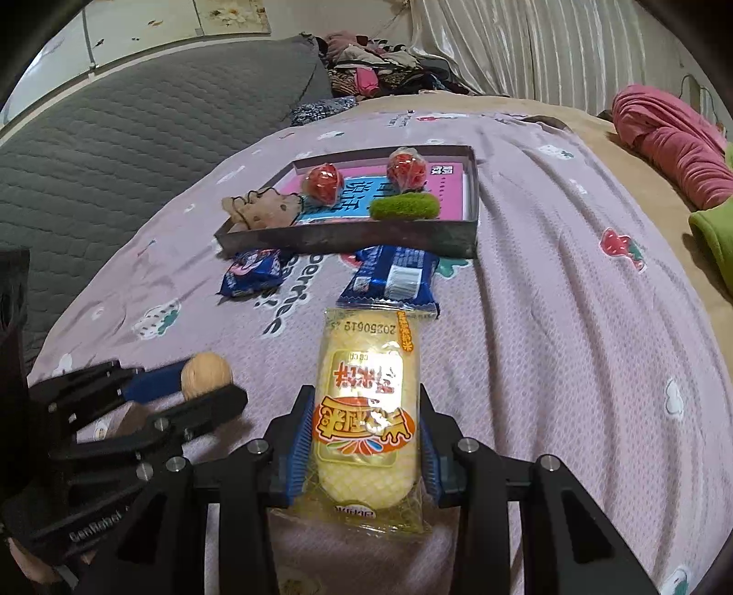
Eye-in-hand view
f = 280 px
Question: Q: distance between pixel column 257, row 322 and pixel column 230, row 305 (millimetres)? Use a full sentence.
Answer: From pixel column 257, row 322 to pixel column 230, row 305 it is 53 mm.

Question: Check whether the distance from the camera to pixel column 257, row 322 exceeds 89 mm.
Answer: yes

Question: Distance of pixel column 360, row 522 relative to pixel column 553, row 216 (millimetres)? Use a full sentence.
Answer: Measured in 3D, the distance from pixel column 553, row 216 to pixel column 360, row 522 is 310 mm.

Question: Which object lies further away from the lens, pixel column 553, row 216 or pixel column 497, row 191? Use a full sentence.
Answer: Given pixel column 553, row 216 and pixel column 497, row 191, the farther one from the lens is pixel column 497, row 191.

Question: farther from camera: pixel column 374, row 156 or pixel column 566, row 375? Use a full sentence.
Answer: Looking at pixel column 374, row 156 and pixel column 566, row 375, the one further back is pixel column 374, row 156.

